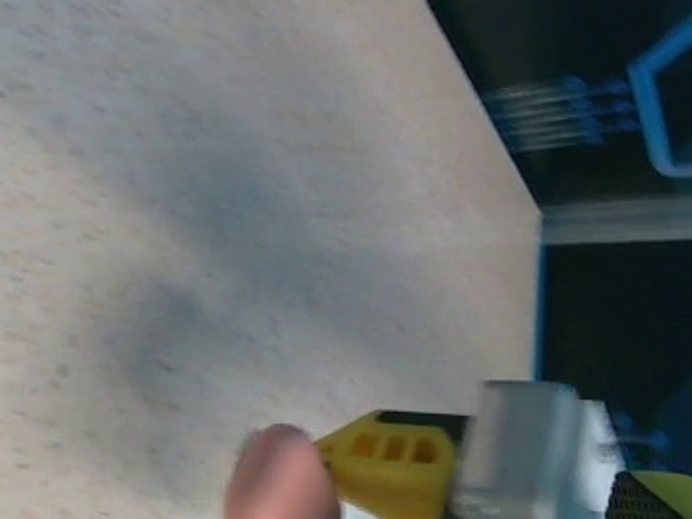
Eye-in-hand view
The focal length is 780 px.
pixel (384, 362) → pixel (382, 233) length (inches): 3.6
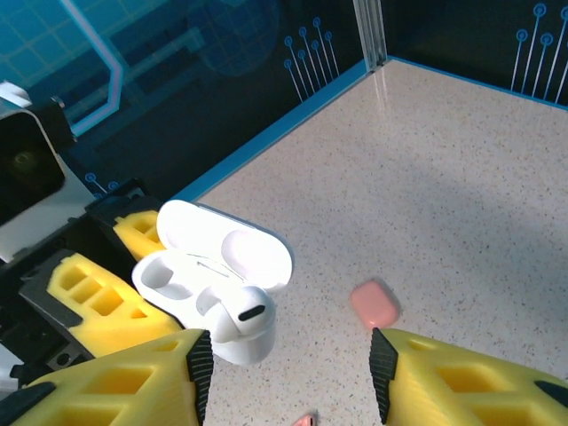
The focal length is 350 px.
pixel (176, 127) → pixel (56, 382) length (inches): 26.2
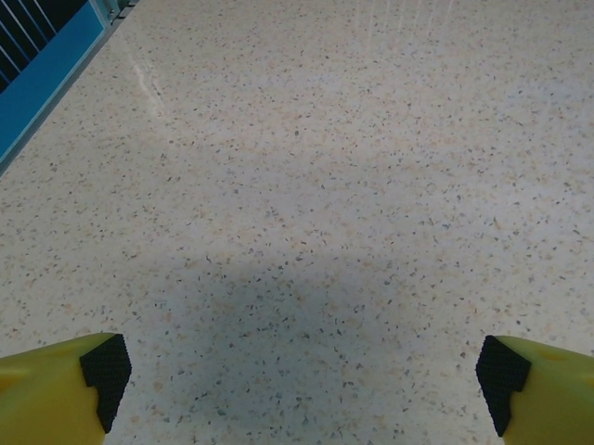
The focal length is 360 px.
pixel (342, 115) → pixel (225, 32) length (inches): 7.0
